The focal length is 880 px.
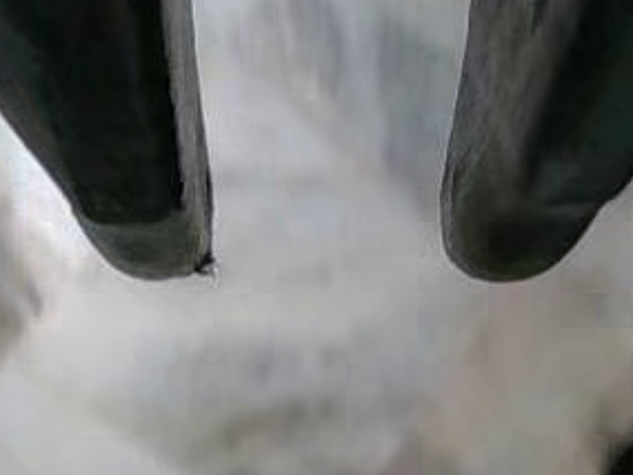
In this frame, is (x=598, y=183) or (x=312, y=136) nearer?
(x=598, y=183)

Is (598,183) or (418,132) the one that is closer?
(598,183)

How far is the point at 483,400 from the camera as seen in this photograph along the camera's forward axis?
80.5 cm

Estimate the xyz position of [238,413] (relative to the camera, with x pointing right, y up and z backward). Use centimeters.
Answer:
(-7.1, -15.8, -78.2)

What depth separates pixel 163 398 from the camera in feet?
2.532

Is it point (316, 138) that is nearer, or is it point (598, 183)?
point (598, 183)

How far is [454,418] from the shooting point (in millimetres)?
806

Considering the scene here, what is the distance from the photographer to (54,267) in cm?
72.9

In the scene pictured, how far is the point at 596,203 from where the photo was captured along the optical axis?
0.269 feet

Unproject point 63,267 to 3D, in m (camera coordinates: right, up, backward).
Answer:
(-0.211, -0.025, -0.729)

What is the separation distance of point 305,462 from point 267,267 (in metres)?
0.195

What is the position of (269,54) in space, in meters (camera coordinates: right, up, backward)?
(-0.037, 0.138, -0.691)

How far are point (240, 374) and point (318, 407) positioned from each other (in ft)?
0.255

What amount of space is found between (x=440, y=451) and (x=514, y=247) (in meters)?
0.754

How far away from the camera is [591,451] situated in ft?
2.741

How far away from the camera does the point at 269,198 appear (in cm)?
72.4

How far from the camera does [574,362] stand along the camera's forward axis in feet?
2.647

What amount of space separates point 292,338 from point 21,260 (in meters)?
0.237

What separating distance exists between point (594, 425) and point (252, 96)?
1.445ft

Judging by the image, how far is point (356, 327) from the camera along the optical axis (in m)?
0.767

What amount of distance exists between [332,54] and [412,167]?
0.110 meters
